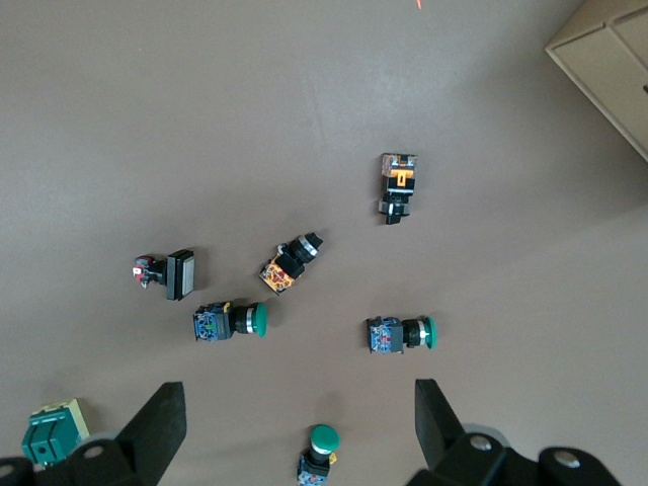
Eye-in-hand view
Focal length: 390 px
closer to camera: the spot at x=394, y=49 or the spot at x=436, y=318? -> The spot at x=394, y=49.
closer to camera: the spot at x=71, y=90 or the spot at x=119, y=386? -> The spot at x=71, y=90.
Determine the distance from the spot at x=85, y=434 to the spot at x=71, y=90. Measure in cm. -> 40.4 centimeters.
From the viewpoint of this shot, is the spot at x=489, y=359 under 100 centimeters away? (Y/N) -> Y.
